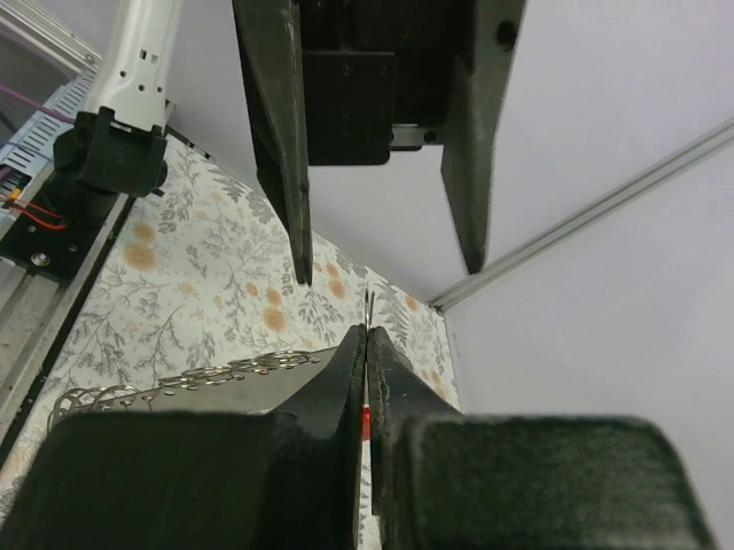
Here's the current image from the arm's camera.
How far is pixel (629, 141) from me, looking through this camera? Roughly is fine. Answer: Roughly 82 centimetres from the viewpoint.
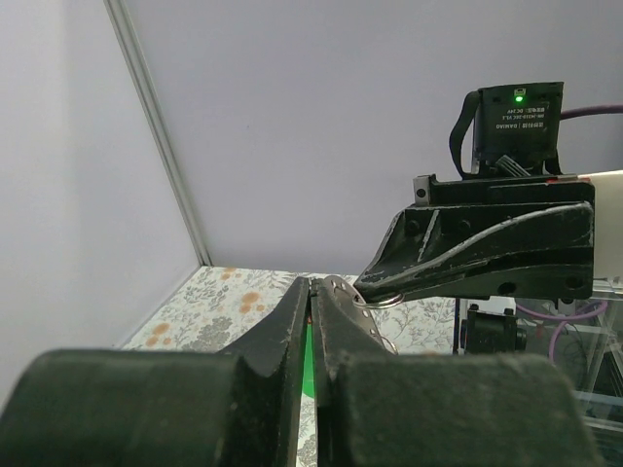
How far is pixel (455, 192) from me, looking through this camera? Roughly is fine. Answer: Roughly 23 centimetres from the viewpoint.
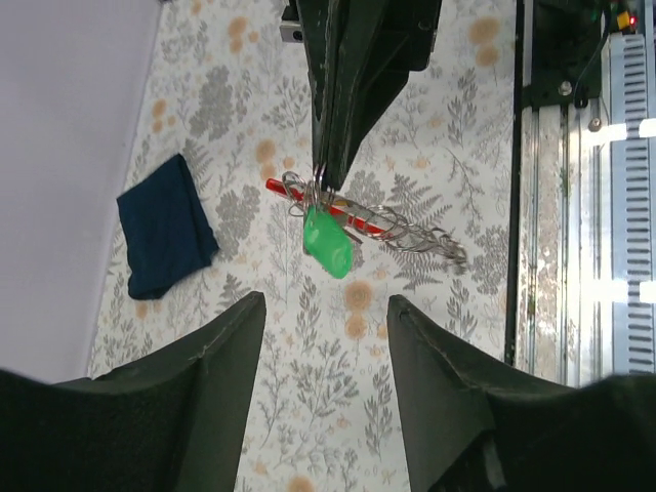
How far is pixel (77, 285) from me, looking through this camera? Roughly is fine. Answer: Roughly 73 centimetres from the viewpoint.
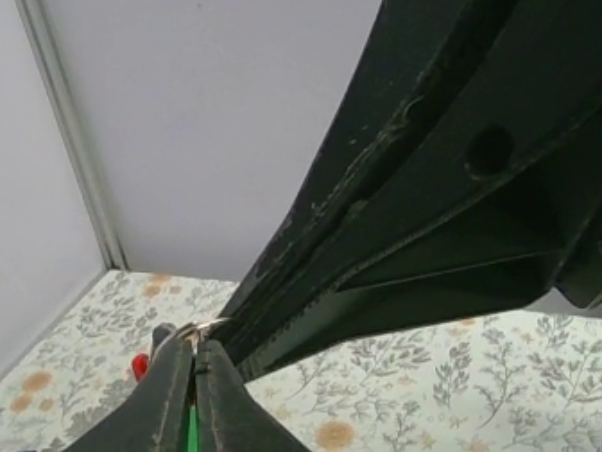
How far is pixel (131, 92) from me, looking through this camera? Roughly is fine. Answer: Roughly 96 centimetres from the viewpoint.
